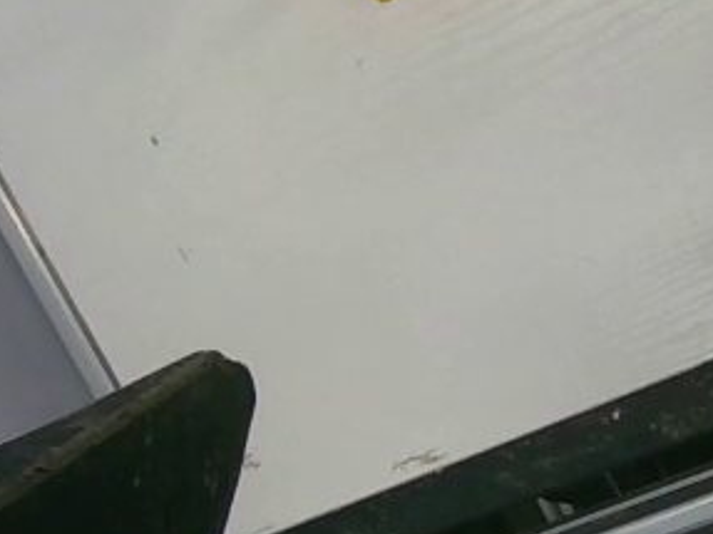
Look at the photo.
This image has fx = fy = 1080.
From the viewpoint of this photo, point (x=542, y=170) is 32.5 cm away.
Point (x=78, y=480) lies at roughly 11.0 cm from the camera.
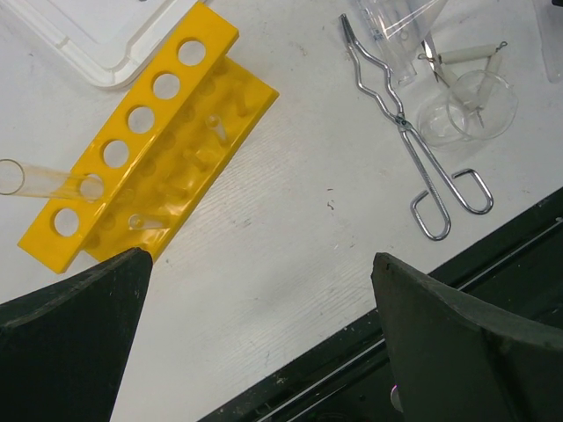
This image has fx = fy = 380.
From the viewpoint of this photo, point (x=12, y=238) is 36.5 cm away.
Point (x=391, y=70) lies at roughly 38.0 cm from the camera.
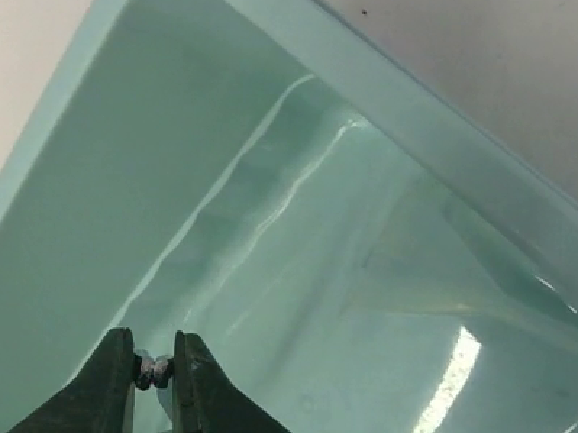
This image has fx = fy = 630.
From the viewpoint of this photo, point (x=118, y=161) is 21.6 cm away.
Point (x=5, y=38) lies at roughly 39.0 cm from the camera.
